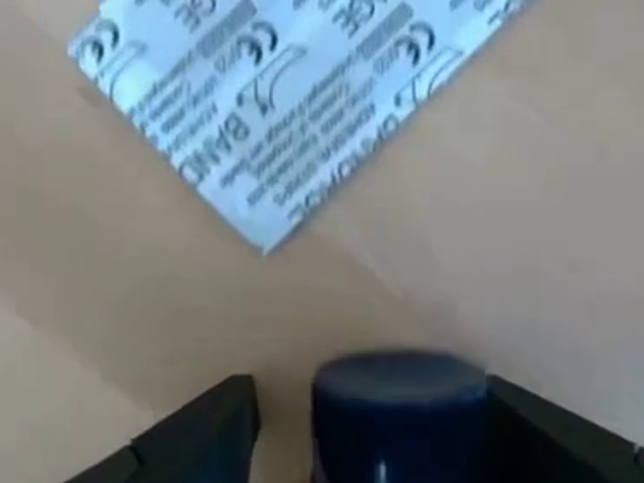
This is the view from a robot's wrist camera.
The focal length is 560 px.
The foil sachet at (277, 109) stays put; if you carried the short dark tube at (397, 471) there, would you move it right or left across the image? left
To bring the foil sachet at (277, 109) over to the short dark tube at (397, 471), does the robot need to move it down or up in the image? down
